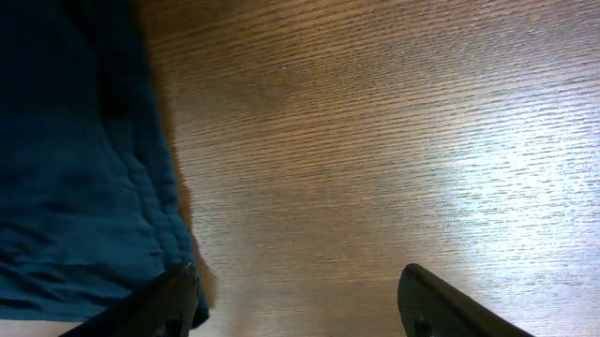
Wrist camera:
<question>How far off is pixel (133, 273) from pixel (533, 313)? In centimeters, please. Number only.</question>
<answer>26.9</answer>
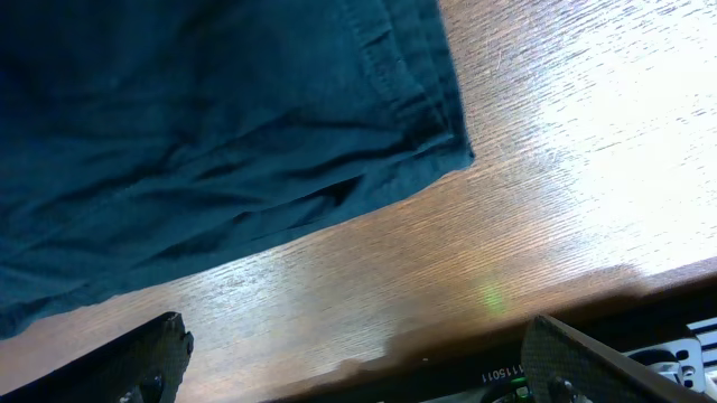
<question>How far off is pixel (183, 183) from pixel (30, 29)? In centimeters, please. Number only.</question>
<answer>8.6</answer>
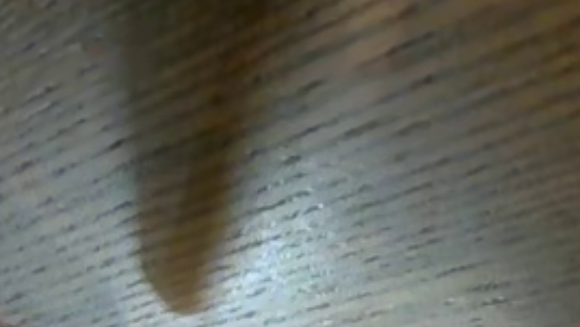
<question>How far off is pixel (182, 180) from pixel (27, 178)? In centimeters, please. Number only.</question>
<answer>2.0</answer>
